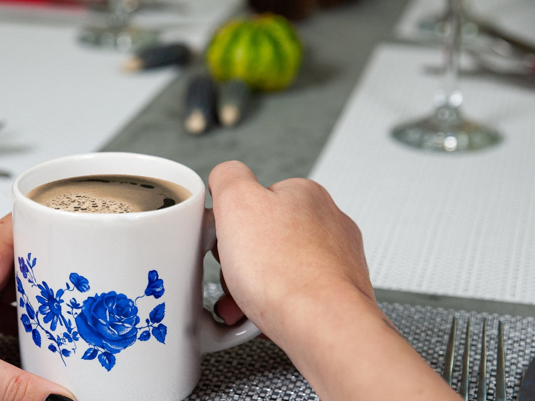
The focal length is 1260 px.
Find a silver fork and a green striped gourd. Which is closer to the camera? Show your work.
Silver fork: at (480, 366), depth ≈ 56.0 cm
Green striped gourd: at (256, 51), depth ≈ 99.3 cm
Depths: 56.0 < 99.3
Answer: silver fork
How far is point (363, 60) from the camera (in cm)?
112.4
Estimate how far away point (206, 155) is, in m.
0.884
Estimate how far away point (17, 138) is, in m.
0.926
